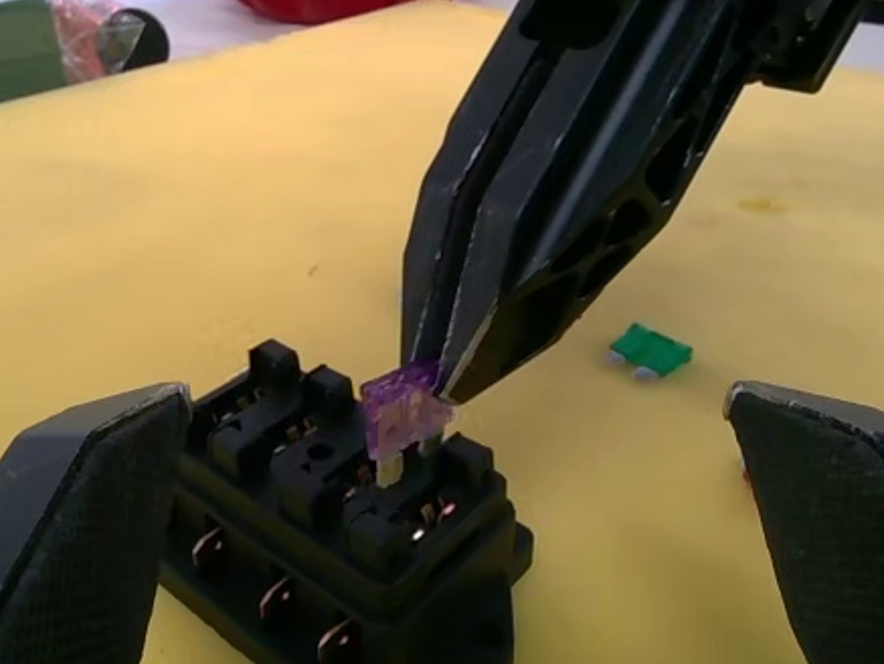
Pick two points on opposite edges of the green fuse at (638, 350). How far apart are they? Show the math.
Real span ~ 1.8 cm
Edge pixels: (616, 340), (679, 368)
Apparent span = sqrt((679 - 616)**2 + (368 - 340)**2) = 69 px
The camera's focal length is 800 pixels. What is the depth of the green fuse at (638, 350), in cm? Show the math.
Depth = focal length * real span / apparent span = 800 * 1.8 / 69 = 20.9 cm
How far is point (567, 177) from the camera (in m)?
0.109
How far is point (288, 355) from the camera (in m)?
0.152
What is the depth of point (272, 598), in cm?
13.5
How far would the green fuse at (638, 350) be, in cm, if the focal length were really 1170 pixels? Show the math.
Depth = focal length * real span / apparent span = 1170 * 1.8 / 69 = 30.5 cm
